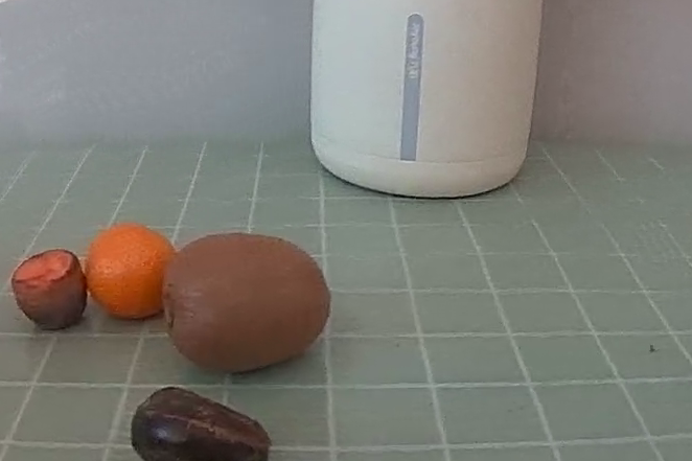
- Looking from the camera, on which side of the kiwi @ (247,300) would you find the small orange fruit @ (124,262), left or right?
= left
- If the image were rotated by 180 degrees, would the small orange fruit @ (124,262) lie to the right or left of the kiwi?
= right
